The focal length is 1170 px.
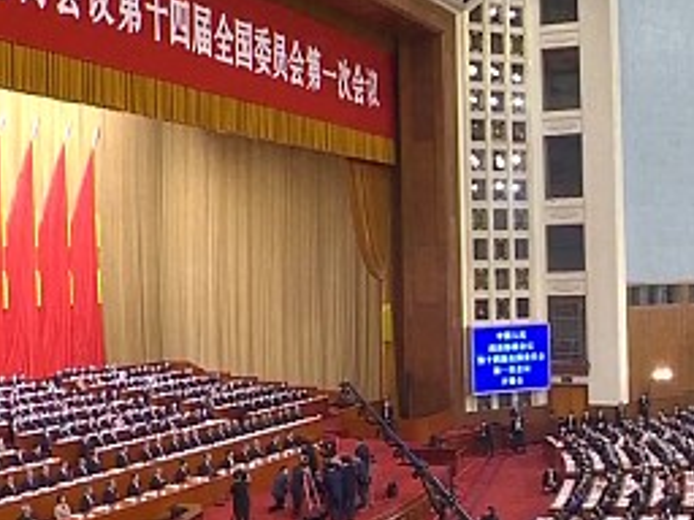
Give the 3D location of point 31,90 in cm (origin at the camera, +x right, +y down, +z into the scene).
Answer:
(-335, -184, 1342)

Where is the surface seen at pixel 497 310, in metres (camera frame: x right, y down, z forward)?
(3.01, 0.99, 22.91)

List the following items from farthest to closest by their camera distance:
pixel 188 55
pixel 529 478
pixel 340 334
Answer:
pixel 340 334
pixel 529 478
pixel 188 55

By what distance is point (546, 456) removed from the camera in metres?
20.6

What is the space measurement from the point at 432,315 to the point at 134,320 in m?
6.74

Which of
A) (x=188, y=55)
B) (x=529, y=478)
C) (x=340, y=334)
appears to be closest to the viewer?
(x=188, y=55)

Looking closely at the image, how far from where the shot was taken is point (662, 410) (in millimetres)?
25084

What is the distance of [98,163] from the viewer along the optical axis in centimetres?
2464

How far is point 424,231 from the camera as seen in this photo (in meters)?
21.7

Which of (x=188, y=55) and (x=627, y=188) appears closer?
(x=188, y=55)

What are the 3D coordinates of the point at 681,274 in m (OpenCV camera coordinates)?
(7.70, 0.34, 26.01)

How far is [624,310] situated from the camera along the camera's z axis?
930 inches

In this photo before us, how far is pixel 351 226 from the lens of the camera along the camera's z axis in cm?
2437

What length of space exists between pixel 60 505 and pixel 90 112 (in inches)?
490

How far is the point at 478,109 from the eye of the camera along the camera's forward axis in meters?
22.9

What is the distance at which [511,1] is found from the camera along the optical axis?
23.5m

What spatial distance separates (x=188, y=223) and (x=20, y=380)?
16.4 feet

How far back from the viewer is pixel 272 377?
82.8 ft

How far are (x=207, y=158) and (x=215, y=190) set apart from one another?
69 cm

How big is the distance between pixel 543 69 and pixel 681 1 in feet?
17.1

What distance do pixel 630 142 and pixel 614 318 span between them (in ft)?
16.5

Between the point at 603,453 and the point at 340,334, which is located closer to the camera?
the point at 603,453
